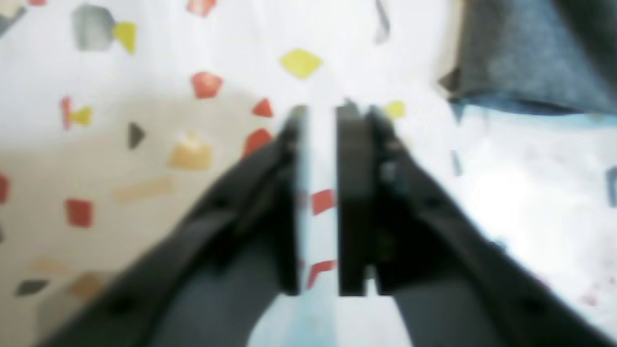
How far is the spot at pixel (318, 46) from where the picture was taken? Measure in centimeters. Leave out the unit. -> 13.9
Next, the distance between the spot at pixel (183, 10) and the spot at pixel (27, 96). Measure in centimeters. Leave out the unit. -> 5.1
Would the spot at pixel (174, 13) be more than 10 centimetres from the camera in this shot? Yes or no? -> yes
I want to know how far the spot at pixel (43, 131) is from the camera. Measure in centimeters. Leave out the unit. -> 13.2
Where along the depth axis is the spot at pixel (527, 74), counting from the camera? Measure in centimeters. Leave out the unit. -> 14.4
